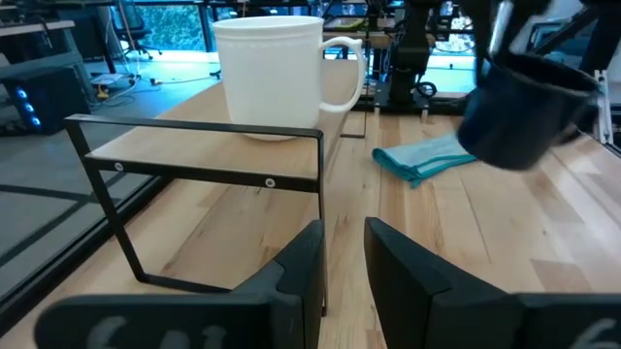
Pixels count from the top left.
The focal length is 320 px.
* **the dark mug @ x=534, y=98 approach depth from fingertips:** 16.4cm.
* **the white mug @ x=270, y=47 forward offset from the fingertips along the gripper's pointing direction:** 14.4cm.
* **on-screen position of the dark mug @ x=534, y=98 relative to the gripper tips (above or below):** Above.
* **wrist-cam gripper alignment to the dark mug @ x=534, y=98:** Right 16.8cm, up 3.0cm.
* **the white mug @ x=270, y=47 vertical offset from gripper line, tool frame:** Up 6.7cm.
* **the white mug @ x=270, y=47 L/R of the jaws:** Left.
